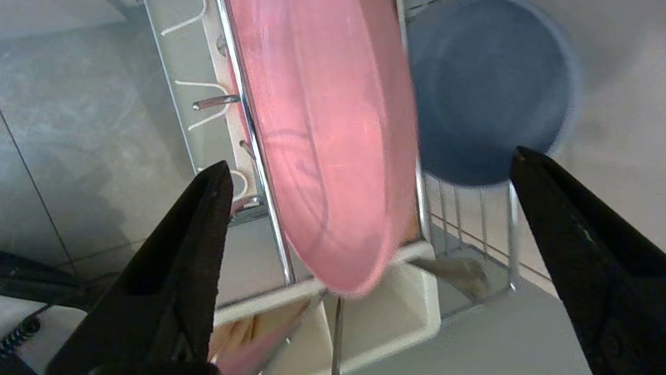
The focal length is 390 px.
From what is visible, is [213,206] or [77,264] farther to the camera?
[77,264]

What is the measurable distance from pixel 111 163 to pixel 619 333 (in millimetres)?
786

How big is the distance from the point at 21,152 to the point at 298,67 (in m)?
0.677

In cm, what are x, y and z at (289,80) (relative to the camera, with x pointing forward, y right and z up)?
(23.6, -2.6, 6.4)

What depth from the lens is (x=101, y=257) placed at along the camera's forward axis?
738 mm

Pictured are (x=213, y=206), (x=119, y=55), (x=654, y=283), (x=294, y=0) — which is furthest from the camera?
(x=119, y=55)

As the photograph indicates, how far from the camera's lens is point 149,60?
0.698 meters

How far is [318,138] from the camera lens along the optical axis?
232 millimetres

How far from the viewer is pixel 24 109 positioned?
2.173 feet

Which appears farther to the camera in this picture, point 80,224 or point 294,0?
point 80,224

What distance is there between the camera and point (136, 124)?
712 mm

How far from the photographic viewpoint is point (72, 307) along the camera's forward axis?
0.525m

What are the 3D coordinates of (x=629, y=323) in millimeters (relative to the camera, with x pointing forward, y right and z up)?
(70, 54, -25)

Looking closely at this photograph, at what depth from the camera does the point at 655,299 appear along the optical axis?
0.222 ft

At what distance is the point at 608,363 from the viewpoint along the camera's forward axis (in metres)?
0.078

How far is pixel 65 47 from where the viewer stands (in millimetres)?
661

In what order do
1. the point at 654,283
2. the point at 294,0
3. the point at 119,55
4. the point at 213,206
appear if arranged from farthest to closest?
the point at 119,55 > the point at 294,0 > the point at 213,206 > the point at 654,283

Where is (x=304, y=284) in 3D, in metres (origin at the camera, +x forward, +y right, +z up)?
(0.246, -0.018, -0.060)

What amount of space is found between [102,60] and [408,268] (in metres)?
0.656

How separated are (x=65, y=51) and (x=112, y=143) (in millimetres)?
163

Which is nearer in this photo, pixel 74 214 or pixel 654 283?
pixel 654 283

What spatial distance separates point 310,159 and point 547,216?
16.1 cm

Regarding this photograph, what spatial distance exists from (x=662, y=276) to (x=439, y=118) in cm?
23.8
